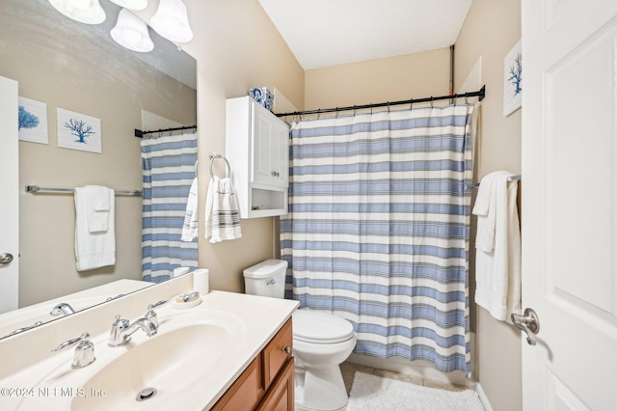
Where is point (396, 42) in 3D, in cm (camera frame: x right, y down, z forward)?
(80, -147, 222)

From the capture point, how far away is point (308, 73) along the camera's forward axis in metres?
2.69

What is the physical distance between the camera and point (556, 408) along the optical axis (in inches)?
24.1

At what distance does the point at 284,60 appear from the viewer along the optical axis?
7.31 ft

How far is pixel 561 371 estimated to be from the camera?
0.59 m

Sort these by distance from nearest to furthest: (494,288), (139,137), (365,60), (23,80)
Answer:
(23,80) < (139,137) < (494,288) < (365,60)

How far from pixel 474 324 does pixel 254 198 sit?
70.0 inches

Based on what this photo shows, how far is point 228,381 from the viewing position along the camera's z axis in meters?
0.62

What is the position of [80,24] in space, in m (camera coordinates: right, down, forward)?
(-0.74, -0.59, 0.80)

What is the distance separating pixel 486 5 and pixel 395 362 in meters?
2.49

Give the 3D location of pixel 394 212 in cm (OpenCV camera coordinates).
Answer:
(60, 5, 171)

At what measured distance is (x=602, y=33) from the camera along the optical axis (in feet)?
1.65

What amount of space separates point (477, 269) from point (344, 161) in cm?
104

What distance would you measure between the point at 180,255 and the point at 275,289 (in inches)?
28.3

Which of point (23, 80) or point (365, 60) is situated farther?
point (365, 60)

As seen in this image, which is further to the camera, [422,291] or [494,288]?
[422,291]

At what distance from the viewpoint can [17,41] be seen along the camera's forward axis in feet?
2.17

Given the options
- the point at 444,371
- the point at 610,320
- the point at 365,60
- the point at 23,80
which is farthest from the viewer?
the point at 365,60

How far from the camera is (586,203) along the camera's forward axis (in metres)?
0.54

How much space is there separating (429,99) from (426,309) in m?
1.39

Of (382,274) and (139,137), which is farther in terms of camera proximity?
(382,274)

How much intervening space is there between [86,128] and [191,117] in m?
0.48

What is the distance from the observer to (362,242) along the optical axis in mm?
1768
